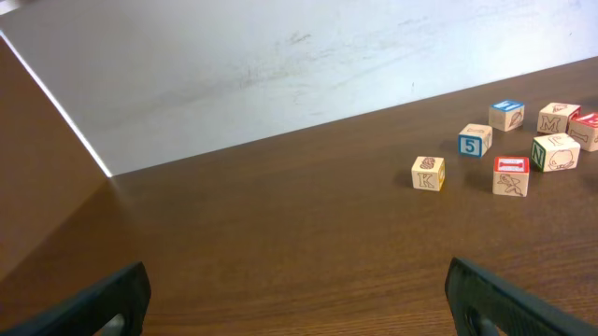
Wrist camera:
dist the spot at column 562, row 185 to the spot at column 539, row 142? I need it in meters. 0.051 m
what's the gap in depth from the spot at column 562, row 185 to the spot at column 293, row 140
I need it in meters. 0.283 m
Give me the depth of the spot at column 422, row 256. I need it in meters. 0.289 m
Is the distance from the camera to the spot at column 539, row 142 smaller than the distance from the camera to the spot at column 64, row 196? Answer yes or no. Yes
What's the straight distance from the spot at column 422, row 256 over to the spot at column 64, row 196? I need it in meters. 0.665 m
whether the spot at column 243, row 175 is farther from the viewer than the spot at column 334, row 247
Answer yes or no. Yes
